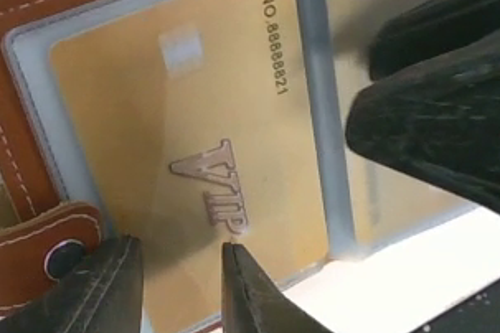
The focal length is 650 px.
distance from camera to the gold credit card at x=185, y=94? Answer: 137 millimetres
Does the gold credit card at x=185, y=94 fit in 70 millimetres of space side to side? Answer: Yes
